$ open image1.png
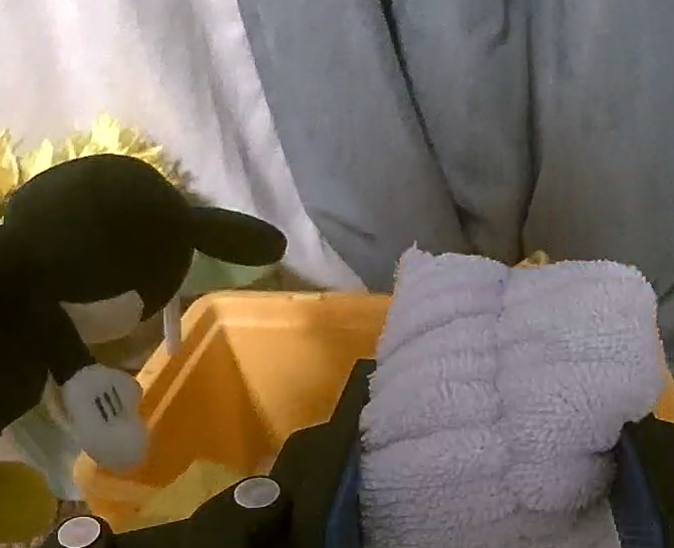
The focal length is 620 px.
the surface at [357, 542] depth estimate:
4 inches.
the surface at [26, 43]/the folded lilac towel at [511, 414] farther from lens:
The surface at [26, 43].
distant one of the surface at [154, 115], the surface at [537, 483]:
The surface at [154, 115].
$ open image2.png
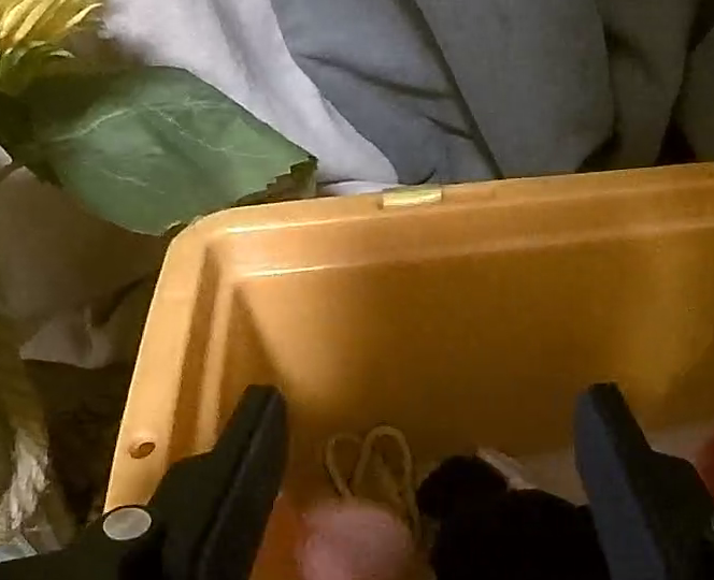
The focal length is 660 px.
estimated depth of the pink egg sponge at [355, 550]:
8 inches.
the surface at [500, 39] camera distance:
10 inches.
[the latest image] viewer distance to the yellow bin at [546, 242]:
8 inches.
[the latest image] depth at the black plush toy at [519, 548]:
8 inches.
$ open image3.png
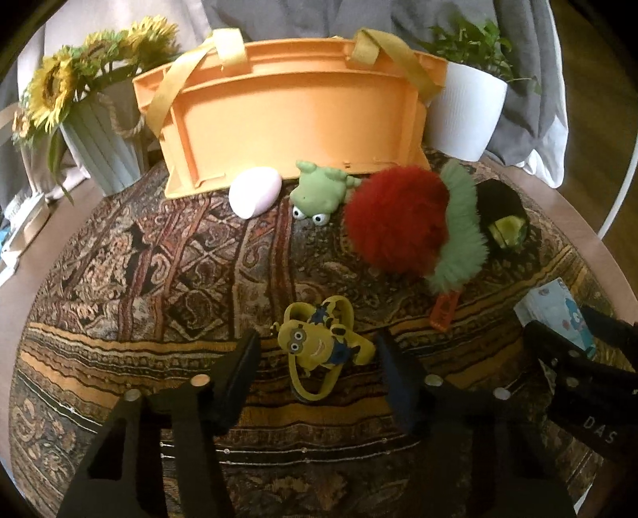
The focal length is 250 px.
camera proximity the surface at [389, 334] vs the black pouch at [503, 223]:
The surface at [389, 334].
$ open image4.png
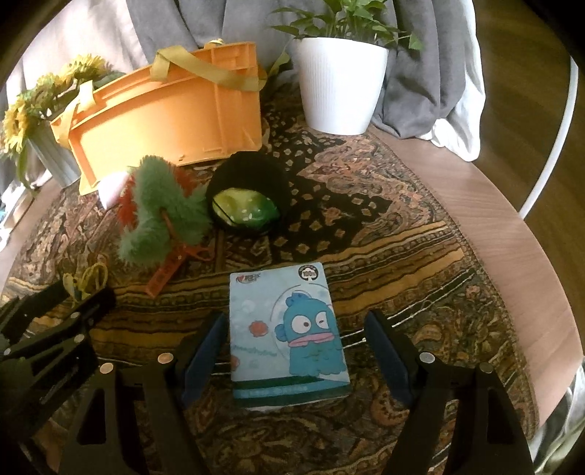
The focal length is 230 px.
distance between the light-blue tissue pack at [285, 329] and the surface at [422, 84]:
16 inches.
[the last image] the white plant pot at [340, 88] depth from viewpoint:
10 inches.
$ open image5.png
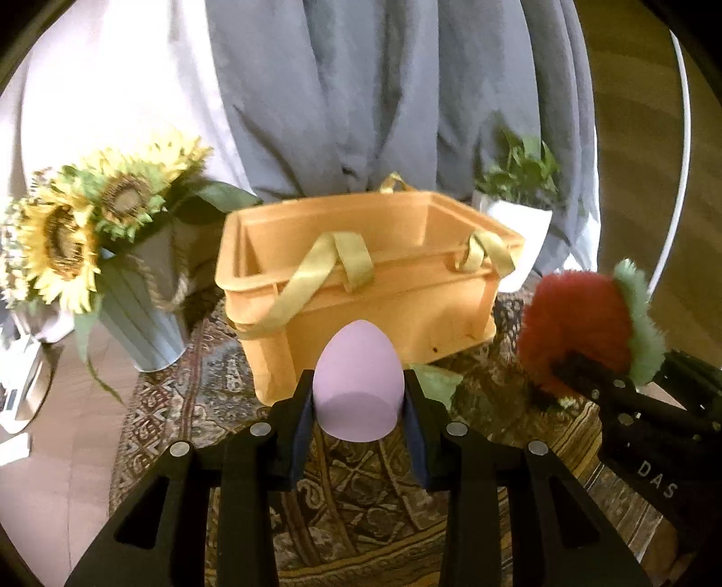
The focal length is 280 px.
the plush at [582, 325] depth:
4 inches.
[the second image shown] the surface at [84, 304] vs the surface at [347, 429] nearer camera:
The surface at [347, 429].
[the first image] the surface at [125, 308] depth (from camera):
6 inches.
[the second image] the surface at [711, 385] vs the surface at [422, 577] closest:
The surface at [422, 577].
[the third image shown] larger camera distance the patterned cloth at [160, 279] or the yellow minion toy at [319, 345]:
The patterned cloth.
